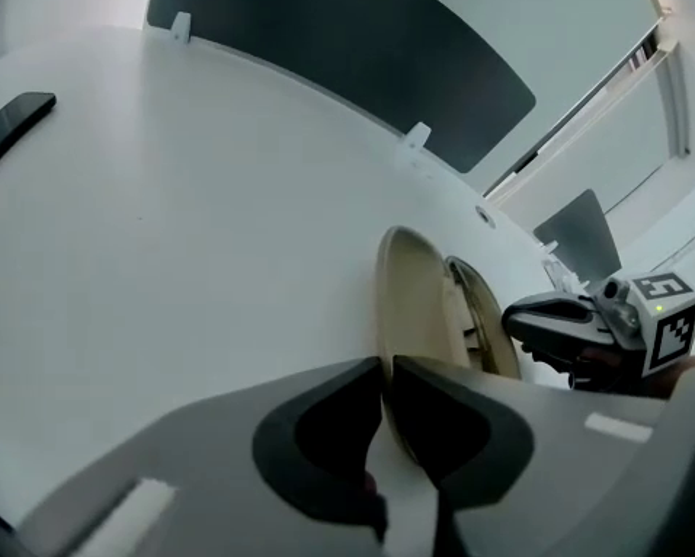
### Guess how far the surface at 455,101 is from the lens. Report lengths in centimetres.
approx. 30.2 centimetres

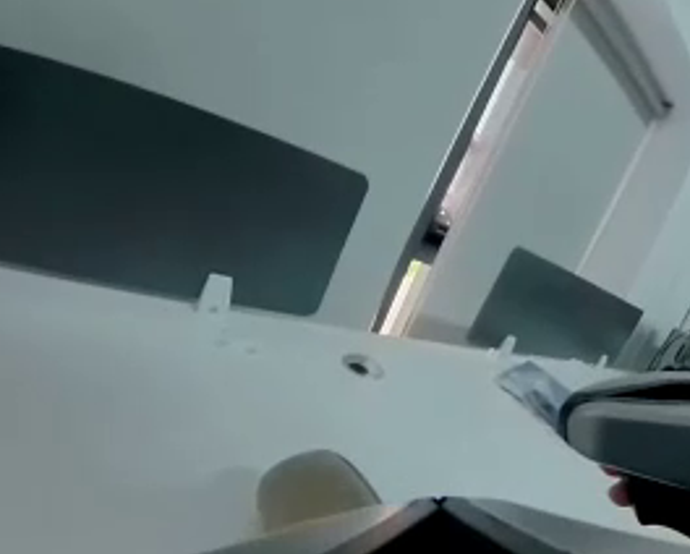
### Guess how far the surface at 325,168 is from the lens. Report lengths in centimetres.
approx. 54.1 centimetres

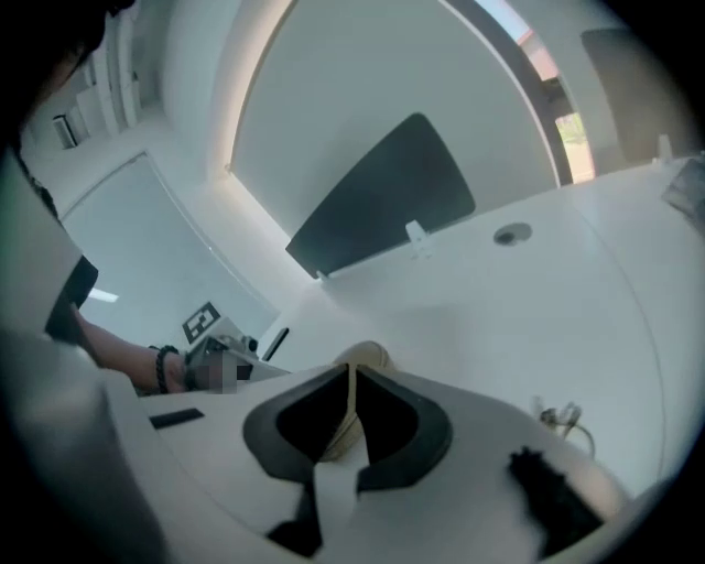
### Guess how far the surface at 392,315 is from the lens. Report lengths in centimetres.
approx. 28.9 centimetres

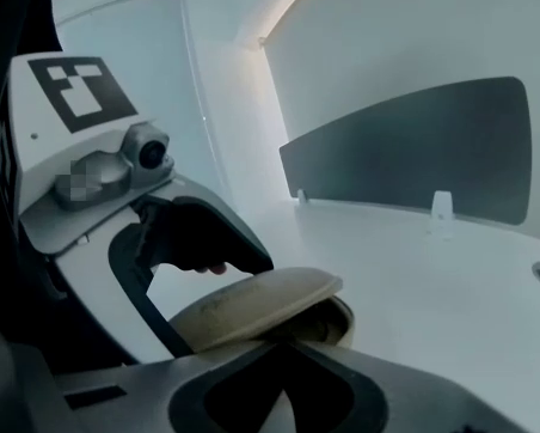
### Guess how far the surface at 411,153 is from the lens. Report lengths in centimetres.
approx. 30.5 centimetres

